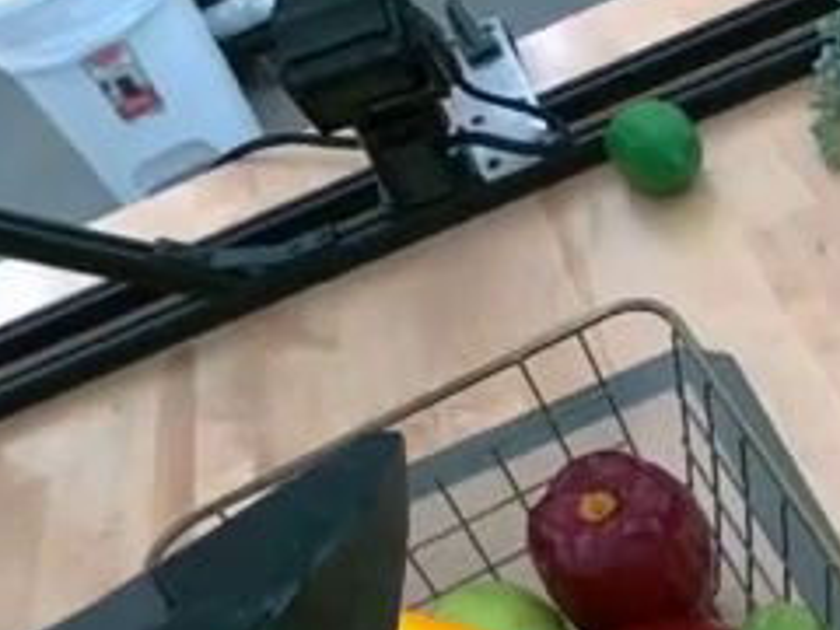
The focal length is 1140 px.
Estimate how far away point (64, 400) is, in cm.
71.1
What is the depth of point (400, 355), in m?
0.641
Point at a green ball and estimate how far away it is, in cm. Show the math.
Position in the image: (652, 131)
Edges: (620, 111), (692, 182)
Apparent size = sqrt((692 - 620)**2 + (182 - 111)**2) = 101 px
Real size ~ 5.9 cm
Depth = focal length * real size / apparent size = 1140 * 5.9 / 101 = 66.6 cm
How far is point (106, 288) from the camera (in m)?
0.744
